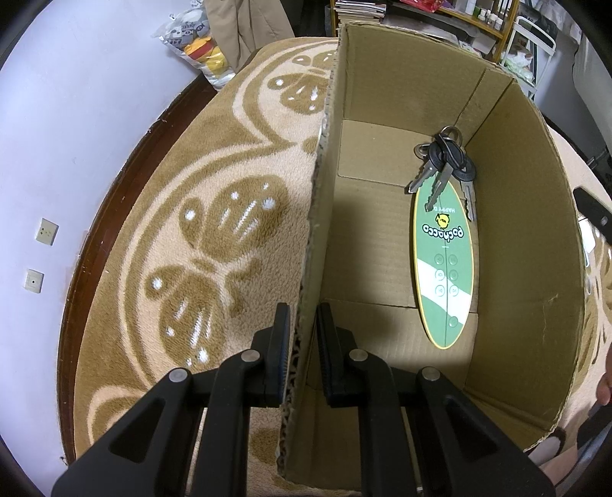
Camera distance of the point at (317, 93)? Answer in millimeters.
Maybe 243 mm.

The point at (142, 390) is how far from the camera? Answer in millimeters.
About 167 mm from the camera.

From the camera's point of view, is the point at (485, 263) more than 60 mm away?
Yes.

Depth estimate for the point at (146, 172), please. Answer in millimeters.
That's 832 mm.

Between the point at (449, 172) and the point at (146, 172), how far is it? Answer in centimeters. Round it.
They're about 109 cm apart.

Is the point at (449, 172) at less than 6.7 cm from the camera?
No.

